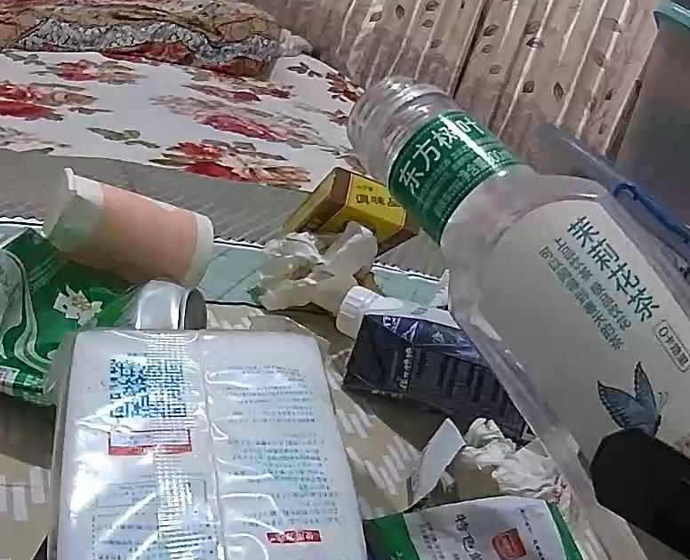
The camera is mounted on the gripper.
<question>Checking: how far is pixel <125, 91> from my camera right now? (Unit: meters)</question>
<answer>1.007 m</answer>
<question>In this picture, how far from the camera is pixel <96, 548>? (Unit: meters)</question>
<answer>0.079 m</answer>
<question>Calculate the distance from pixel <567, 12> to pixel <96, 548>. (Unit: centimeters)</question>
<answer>158.5 cm</answer>
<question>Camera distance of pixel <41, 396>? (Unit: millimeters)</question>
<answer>163 mm</answer>
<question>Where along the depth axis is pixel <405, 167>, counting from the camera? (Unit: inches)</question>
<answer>6.7 in</answer>
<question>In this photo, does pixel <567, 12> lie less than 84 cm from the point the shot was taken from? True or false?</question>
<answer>false</answer>
